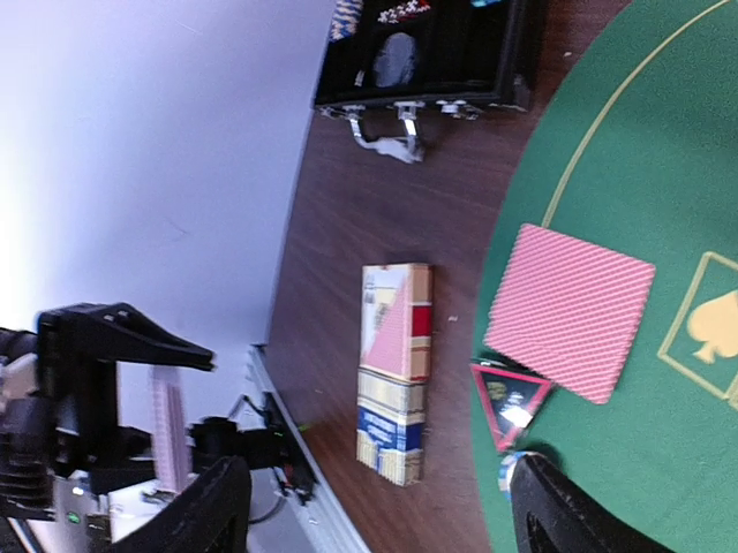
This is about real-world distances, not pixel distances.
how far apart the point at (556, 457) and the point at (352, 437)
Approx. 246 millimeters.
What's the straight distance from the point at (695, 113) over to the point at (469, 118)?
Approx. 157 millimeters.
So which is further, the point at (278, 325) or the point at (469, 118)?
The point at (278, 325).
